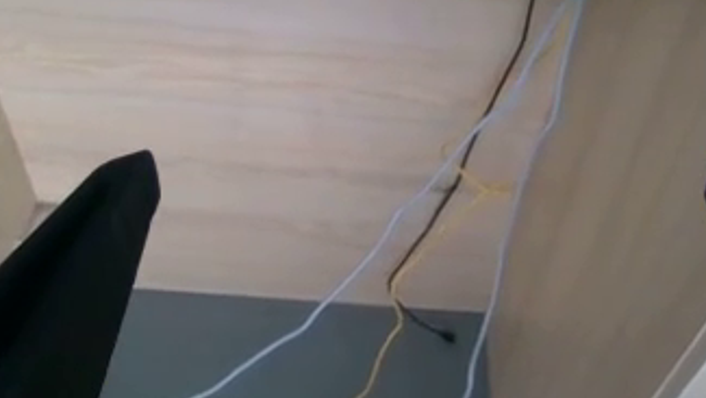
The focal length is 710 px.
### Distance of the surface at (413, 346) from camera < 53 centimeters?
No

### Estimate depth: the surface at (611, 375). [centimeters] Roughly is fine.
67

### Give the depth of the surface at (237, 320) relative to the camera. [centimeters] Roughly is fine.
129

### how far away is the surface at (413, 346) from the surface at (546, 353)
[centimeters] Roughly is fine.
38

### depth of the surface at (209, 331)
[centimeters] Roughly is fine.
128

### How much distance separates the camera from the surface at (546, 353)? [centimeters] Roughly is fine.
90

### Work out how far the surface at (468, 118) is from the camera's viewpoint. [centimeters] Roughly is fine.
100

